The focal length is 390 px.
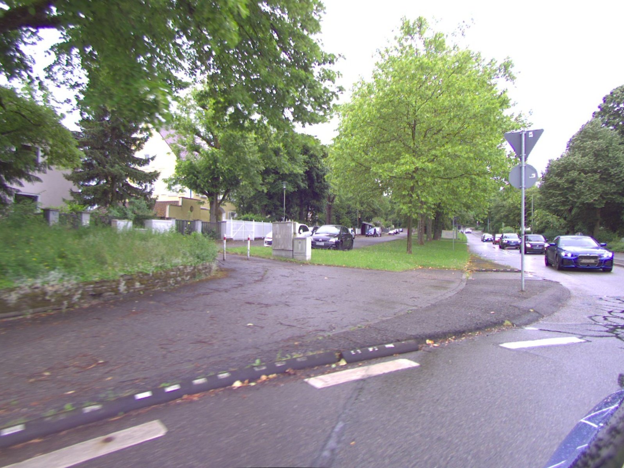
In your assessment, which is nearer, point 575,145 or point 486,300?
point 486,300

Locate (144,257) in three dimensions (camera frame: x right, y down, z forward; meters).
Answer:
(-3.51, 0.48, 7.85)

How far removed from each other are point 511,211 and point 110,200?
80.8 metres

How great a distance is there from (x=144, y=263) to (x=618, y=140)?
174ft

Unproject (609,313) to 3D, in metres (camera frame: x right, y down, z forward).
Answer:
(5.44, 1.40, 7.58)

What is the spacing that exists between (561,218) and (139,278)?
2896 inches

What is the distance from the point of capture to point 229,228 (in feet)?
98.9

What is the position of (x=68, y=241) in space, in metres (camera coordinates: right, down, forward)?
(-4.67, 0.13, 7.09)

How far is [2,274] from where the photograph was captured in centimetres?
528

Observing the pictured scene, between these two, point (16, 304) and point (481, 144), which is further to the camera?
point (481, 144)

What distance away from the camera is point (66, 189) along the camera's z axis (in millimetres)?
22888

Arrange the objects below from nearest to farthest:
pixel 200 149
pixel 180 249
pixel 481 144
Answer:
pixel 180 249, pixel 481 144, pixel 200 149

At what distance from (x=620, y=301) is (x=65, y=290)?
11.0 meters

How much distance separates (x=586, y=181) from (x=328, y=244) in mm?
36931

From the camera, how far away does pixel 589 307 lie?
26.5ft

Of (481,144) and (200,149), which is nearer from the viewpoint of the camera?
(481,144)

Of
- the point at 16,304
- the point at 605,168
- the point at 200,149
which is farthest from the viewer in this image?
the point at 605,168

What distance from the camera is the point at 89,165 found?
68.7 ft

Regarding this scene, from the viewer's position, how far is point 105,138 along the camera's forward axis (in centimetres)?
2089

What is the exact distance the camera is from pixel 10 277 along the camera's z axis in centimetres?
527

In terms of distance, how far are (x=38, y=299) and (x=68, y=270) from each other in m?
0.60

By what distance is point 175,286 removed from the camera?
26.2ft

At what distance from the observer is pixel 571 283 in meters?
12.2
